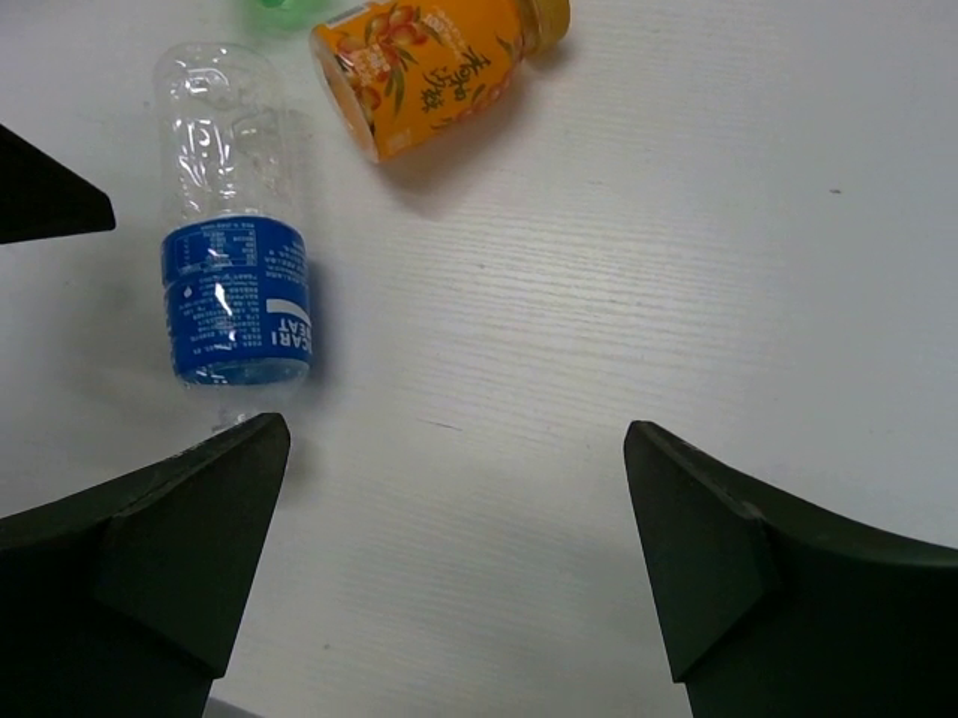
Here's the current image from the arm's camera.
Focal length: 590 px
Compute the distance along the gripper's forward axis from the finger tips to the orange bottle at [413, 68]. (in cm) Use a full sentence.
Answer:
The orange bottle at [413, 68] lies ahead of the gripper tips, along the gripper axis, by 17 centimeters.
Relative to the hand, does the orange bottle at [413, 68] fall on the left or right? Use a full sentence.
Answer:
The orange bottle at [413, 68] is positioned to the gripper's left.
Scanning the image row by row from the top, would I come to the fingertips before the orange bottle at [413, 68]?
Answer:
No.
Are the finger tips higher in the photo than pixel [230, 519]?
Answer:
Yes.
